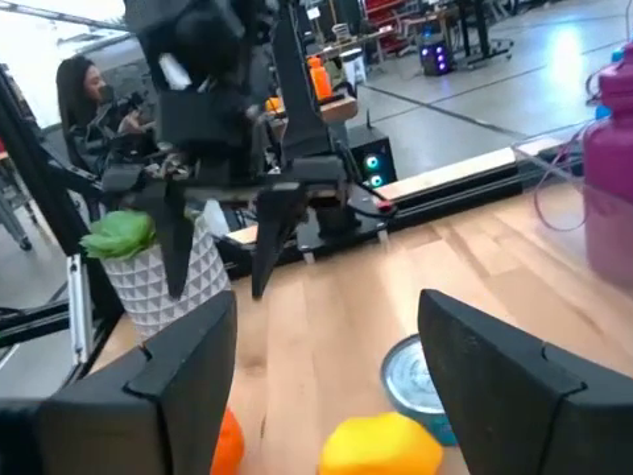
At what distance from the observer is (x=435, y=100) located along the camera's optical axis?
477.5 cm

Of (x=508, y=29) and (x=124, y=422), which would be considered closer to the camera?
(x=124, y=422)

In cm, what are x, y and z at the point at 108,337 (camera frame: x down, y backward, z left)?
(13.9, -58.0, 29.1)

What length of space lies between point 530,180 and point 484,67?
563.2cm

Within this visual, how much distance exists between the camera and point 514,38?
584.8 cm

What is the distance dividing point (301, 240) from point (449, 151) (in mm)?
2986

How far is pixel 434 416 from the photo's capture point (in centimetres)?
29.2

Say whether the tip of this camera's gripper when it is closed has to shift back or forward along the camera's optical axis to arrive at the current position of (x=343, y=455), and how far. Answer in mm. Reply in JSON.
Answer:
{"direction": "forward", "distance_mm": 154}

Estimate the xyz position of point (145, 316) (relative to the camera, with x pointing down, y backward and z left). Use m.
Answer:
(0.092, -0.488, 0.200)

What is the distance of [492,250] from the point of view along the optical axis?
1.656 feet

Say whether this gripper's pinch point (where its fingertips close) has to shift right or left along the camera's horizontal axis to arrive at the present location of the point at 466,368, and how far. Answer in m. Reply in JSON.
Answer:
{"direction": "right", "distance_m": 0.025}

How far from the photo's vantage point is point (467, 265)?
1.614 ft

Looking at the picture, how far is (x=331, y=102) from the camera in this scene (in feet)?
5.949

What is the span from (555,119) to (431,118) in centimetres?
128.8

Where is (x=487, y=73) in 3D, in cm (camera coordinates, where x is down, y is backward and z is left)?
(-195.7, -518.1, -202.3)

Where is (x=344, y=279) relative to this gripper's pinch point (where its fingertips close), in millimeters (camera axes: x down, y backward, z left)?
(34, -430, -30)

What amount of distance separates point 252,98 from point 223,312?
22.3 cm

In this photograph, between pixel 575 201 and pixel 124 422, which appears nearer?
pixel 124 422

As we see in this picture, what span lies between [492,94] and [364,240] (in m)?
4.417

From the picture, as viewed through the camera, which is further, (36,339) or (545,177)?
(36,339)

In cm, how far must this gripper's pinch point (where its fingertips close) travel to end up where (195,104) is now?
20.7

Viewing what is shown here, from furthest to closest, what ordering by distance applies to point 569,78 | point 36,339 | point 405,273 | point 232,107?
point 569,78 → point 36,339 → point 405,273 → point 232,107

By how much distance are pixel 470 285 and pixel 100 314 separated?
50.4 centimetres

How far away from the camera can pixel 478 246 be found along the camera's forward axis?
0.522 m

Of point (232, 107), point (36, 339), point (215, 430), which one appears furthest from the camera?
point (36, 339)

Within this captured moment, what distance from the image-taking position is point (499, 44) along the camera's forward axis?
5846 millimetres

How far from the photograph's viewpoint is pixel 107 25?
14.393 feet
